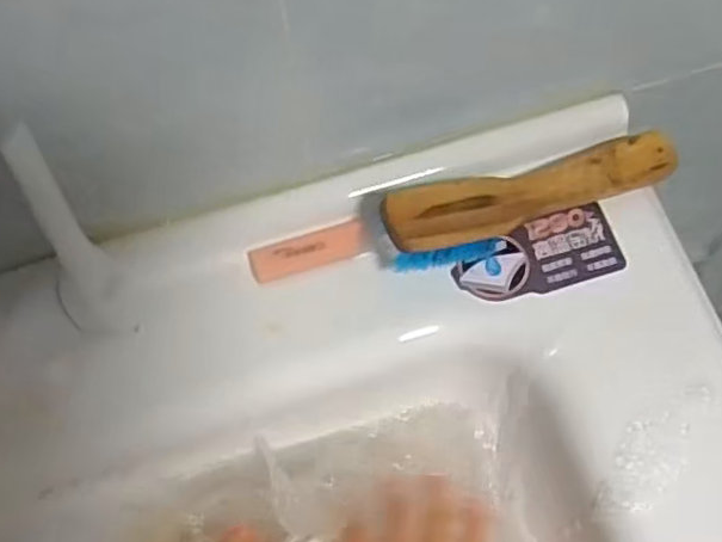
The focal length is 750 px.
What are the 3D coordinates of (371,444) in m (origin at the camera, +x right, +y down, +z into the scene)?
(0.008, 0.124, 0.517)

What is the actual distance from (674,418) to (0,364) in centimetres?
39.2

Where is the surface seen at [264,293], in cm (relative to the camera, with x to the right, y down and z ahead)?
(-6.0, 1.6, 48.0)

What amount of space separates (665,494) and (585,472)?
4.8cm

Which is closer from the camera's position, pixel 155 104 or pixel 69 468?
pixel 155 104

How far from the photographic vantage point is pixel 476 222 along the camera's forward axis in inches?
18.09

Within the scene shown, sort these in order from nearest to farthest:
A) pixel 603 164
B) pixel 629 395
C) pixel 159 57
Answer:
1. pixel 159 57
2. pixel 629 395
3. pixel 603 164

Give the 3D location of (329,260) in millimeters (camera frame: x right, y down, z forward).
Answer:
(-19, -5, 491)

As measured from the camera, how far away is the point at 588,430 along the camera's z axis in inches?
17.40

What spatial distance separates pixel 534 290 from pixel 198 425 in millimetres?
235

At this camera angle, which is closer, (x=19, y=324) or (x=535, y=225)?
(x=19, y=324)

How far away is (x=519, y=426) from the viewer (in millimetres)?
493

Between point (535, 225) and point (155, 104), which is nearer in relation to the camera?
point (155, 104)

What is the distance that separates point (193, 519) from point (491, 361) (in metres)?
0.222

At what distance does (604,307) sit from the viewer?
0.463 metres

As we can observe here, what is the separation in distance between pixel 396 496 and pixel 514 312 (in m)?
0.152

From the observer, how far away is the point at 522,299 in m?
0.476

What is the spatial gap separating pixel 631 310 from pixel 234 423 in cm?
26.7

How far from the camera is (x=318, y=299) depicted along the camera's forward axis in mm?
487

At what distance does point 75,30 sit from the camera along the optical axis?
34.5cm

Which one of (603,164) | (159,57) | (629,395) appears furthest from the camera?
(603,164)

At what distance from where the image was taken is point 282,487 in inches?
19.44

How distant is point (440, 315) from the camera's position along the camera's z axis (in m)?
0.486
